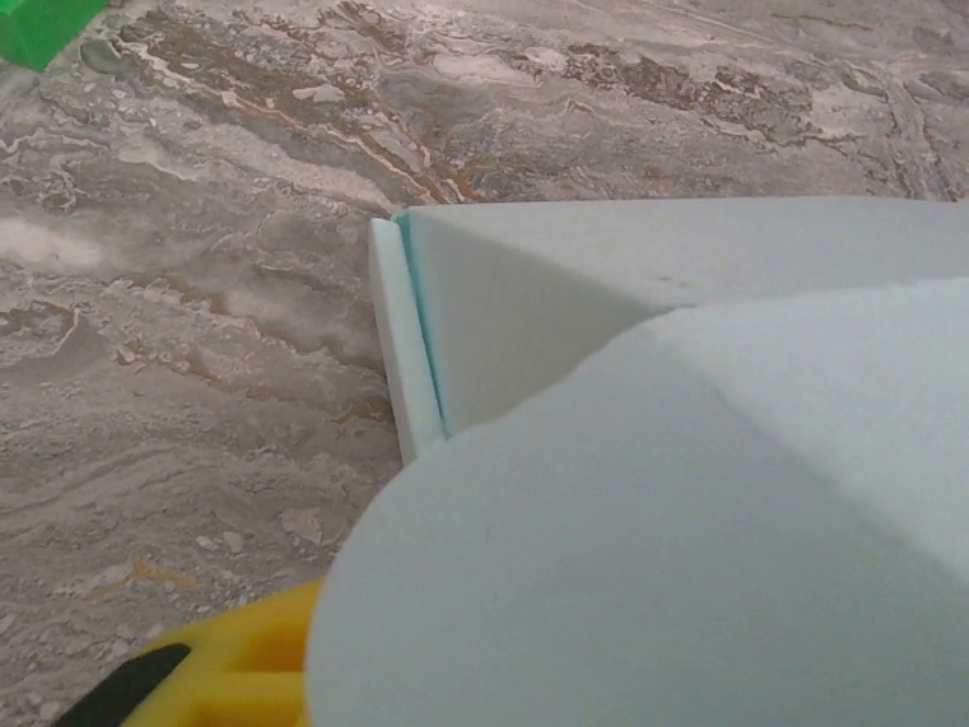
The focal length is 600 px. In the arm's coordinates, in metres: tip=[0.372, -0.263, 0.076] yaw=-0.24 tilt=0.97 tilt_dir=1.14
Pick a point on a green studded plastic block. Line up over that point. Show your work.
Green studded plastic block: pixel (38, 29)
Spot straight below the gripper: (438, 620)
Error right in the picture ≈ -0.128 m
Error up in the picture ≈ 0.154 m
Picture right, in the arm's axes = (cos(yaw), sin(yaw)) = (cos(-0.24), sin(-0.24)) = (0.971, -0.238)
Picture up, in the arm's axes = (-sin(yaw), cos(yaw)) = (0.238, 0.971)
Move = error right × picture right + error up × picture up = -0.128 × (0.971, -0.238) + 0.154 × (0.238, 0.971) = (-0.088, 0.180) m
Target = tip + move = (0.372, -0.263) + (-0.088, 0.180) = (0.284, -0.083) m
Distance to move = √((-0.088)² + 0.180²) = 0.200 m
Already lined up (within 0.02 m)? 0.200 ≥ 0.02, so no
